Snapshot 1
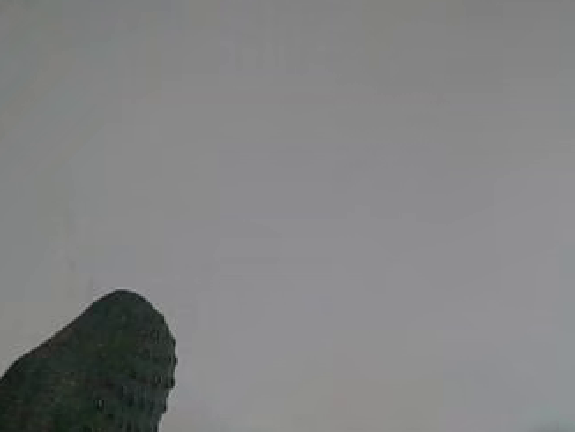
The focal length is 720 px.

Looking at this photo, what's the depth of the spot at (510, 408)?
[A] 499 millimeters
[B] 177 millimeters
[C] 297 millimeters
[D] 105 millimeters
B
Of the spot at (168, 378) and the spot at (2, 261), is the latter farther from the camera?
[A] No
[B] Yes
B
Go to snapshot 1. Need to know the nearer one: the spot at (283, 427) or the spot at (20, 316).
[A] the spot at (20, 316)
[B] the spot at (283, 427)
B
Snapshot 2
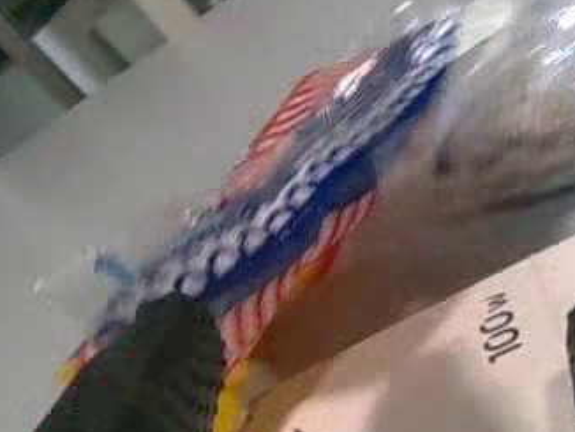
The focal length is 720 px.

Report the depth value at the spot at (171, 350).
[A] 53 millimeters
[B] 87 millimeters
B
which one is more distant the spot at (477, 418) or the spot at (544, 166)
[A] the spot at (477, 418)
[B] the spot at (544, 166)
B
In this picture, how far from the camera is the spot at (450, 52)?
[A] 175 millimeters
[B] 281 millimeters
A
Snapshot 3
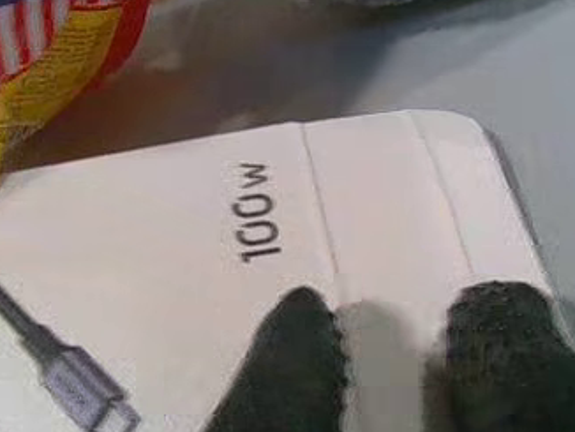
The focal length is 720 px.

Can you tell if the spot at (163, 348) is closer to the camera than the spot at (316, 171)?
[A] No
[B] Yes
B
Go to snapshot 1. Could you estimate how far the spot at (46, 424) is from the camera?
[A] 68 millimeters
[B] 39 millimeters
A
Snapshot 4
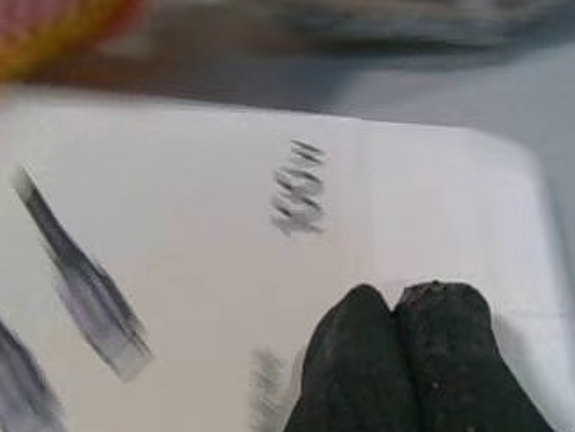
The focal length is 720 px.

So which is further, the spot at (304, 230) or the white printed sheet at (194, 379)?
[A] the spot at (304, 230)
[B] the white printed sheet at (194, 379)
A
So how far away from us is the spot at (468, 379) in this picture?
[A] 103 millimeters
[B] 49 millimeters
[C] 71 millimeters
C
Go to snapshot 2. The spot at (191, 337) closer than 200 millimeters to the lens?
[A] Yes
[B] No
A
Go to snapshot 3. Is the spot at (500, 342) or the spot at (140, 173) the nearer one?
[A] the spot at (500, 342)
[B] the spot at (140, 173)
A
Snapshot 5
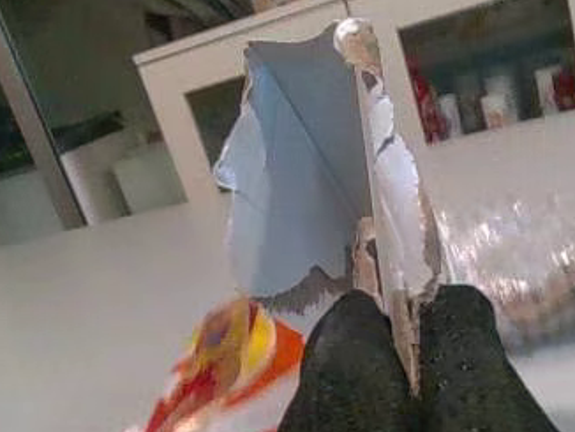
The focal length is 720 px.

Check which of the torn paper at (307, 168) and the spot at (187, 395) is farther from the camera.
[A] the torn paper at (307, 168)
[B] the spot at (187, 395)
B
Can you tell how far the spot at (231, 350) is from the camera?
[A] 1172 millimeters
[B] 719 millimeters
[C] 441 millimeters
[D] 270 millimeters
D
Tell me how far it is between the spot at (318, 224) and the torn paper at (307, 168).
10 millimeters.
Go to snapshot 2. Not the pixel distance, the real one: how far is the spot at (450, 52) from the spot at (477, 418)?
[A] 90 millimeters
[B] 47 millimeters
A
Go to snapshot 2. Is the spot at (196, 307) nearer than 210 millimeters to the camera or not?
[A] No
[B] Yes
B
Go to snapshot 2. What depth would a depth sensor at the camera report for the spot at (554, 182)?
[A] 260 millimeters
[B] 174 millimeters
B
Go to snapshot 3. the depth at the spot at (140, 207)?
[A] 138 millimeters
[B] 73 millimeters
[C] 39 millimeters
A
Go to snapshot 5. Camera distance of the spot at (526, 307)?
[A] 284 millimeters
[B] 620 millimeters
A
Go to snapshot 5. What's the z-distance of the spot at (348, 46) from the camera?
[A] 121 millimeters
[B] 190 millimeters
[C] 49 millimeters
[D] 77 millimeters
A
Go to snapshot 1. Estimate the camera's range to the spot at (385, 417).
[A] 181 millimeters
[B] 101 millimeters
A
